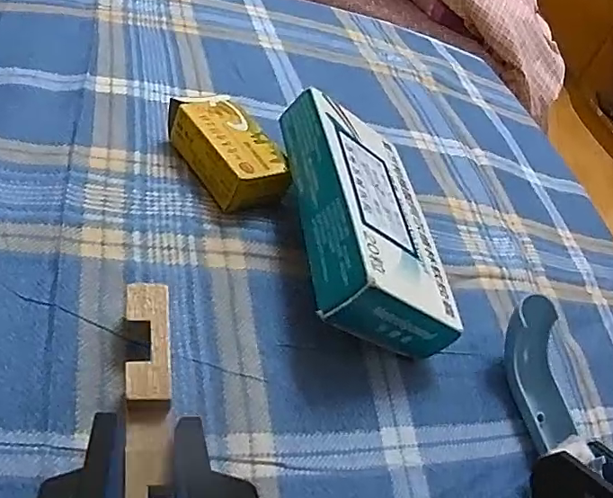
Prompt: Does the photo show a yellow box? True or false?
Response: true

Prompt: distance between the teal carton @ (368, 226) and point (70, 475)? Round it.
Response: 10 cm

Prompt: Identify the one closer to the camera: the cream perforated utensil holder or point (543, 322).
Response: cream perforated utensil holder not found

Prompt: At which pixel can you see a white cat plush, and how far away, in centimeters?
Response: no white cat plush visible

Prompt: At which pixel can you see a notched wooden strip, and how far away, in centimeters?
Response: (149, 370), 12 cm

